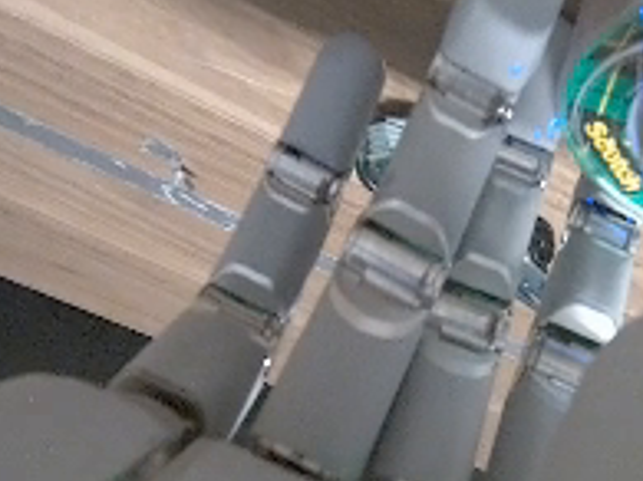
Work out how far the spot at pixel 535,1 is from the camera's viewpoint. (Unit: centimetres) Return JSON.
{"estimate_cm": 10.9}

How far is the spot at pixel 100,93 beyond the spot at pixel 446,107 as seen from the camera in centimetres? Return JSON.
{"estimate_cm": 13.9}

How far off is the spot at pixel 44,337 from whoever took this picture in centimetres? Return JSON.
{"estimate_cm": 55.8}

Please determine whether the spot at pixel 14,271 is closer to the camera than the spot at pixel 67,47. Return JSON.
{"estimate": false}

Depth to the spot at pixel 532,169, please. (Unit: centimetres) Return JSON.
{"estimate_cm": 12.9}

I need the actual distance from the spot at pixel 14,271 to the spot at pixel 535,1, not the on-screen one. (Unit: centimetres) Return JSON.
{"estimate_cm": 46.0}

